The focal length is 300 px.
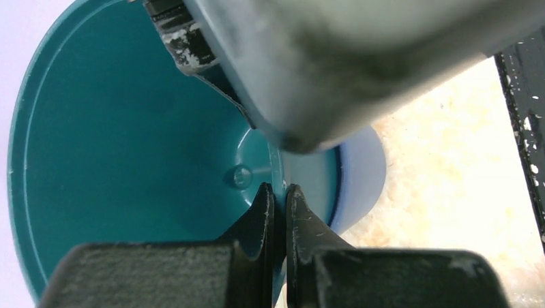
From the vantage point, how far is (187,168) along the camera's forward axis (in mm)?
325

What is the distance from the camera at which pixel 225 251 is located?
1.35 inches

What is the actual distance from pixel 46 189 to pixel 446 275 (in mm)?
297

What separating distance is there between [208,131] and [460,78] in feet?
1.238

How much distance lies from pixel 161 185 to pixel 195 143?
0.186 ft

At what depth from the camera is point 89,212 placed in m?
0.262

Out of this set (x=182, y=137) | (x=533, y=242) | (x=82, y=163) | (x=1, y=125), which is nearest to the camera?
(x=82, y=163)

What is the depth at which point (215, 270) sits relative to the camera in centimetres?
3.3

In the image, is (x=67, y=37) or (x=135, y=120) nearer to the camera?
(x=67, y=37)

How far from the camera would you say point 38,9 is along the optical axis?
613mm

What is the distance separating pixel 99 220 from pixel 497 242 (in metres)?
0.490

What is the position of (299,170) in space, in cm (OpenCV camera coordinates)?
(1.5, 0.9, 16.3)

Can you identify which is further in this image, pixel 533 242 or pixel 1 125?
pixel 1 125

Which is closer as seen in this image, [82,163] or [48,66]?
[48,66]

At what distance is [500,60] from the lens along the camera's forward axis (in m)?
0.404

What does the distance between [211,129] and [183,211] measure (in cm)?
9.3

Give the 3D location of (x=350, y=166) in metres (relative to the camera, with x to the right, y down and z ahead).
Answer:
(0.066, 0.011, 0.248)

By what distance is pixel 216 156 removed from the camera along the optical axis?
34.1cm

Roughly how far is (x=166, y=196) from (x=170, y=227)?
0.033m

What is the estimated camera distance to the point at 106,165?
28.0 centimetres

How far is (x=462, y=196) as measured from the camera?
423 millimetres

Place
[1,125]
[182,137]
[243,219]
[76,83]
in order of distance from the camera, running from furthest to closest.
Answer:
1. [1,125]
2. [182,137]
3. [76,83]
4. [243,219]

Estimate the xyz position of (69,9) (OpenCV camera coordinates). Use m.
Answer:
(-0.133, -0.095, 0.194)
